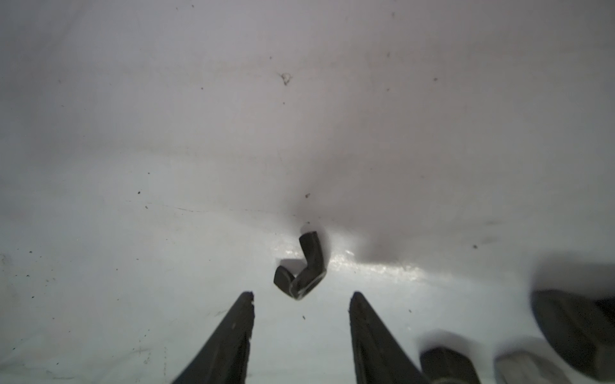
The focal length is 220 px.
**Question:** Which has the lower depth value, the black wing nut at (307,271) or the point at (51,146)? Use a full sentence.
**Answer:** Comparing how far the black wing nut at (307,271) and the point at (51,146) are from the camera, the nearer is the black wing nut at (307,271).

**Question:** how far away is the point at (407,243) from the camera in this shot
Use a full sentence.
**Answer:** Looking through the camera, the point at (407,243) is about 10.1 cm away.

**Question:** Which of the point at (56,35) or the point at (555,70) is the shorter distance from the camera? Use a full sentence.
**Answer:** Comparing the point at (56,35) and the point at (555,70), the smaller distance from the camera belongs to the point at (555,70).

**Question:** Between the point at (382,119) and the point at (341,362), which is at greater depth? Use a full sentence.
**Answer:** From the camera's viewpoint, the farther of the point at (382,119) and the point at (341,362) is the point at (341,362).

**Question:** How far apart are the black wing nut at (307,271) and the point at (555,70) in real space, point to point? Use a full sentence.
**Answer:** The 3D distance between the black wing nut at (307,271) and the point at (555,70) comes to 11.8 cm.

